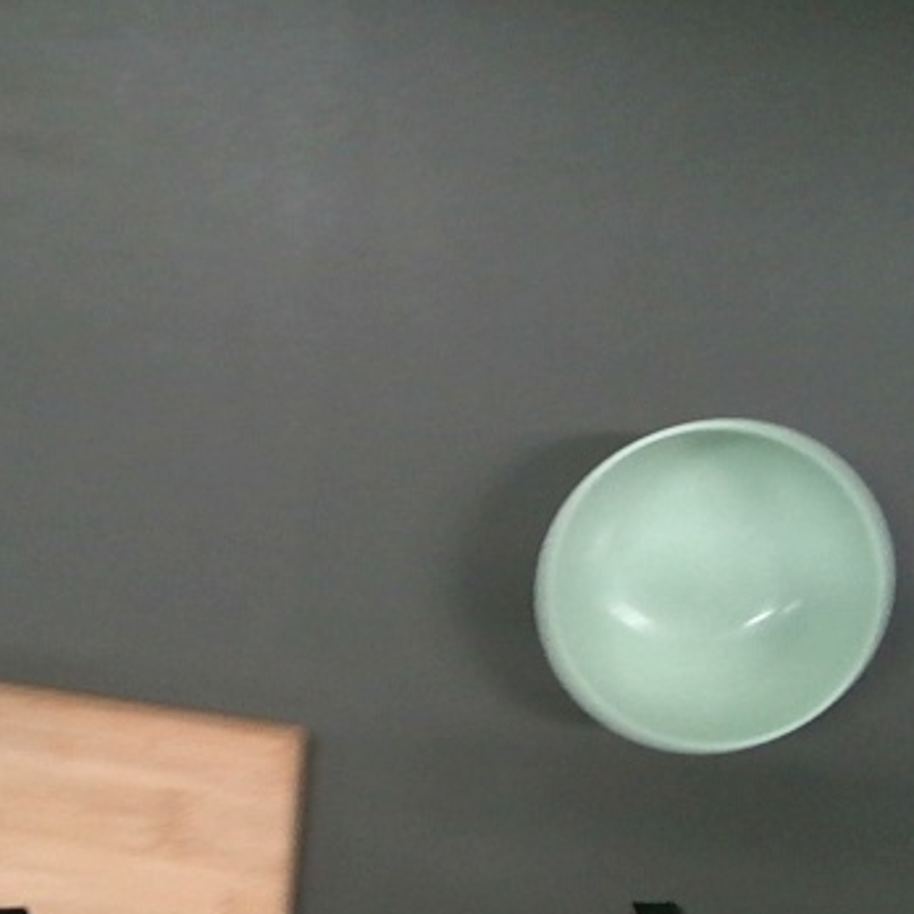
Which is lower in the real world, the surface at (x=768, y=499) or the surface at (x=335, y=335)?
The surface at (x=335, y=335)
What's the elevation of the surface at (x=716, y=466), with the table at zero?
19 millimetres
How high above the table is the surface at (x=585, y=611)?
23 millimetres
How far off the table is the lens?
458 millimetres
